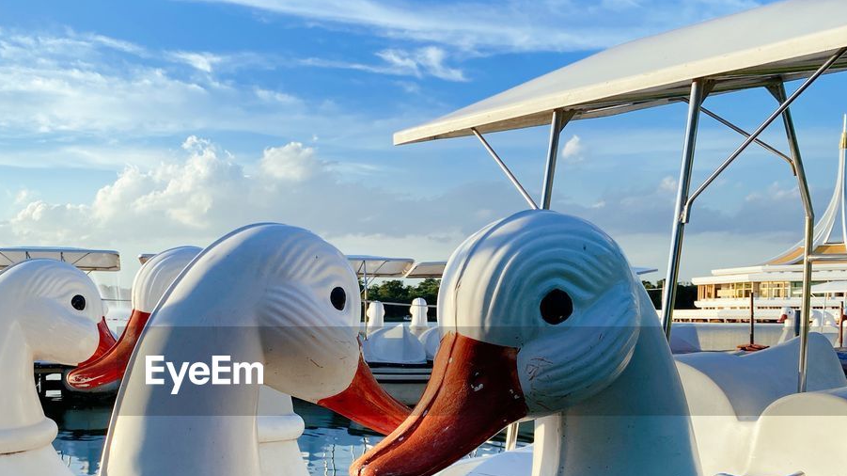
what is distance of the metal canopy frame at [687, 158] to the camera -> 3.32 m.
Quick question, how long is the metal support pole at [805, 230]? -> 1.09 m.
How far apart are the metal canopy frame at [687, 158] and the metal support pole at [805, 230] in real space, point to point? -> 0.96 m.
